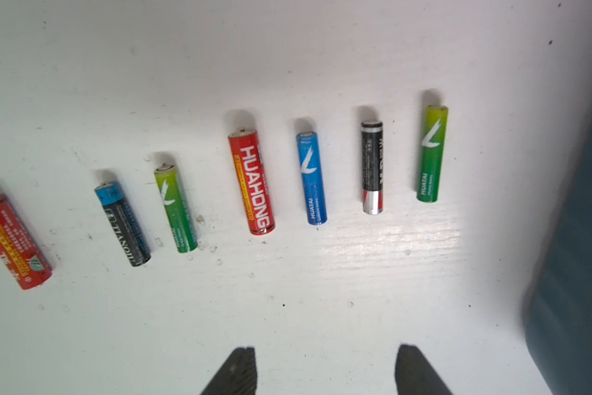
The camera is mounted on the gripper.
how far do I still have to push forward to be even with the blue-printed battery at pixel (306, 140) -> Around 0.073 m forward.
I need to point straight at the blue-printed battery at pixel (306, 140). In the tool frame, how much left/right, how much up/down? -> It's 0.010 m to the left and 0.042 m up in the gripper's frame.
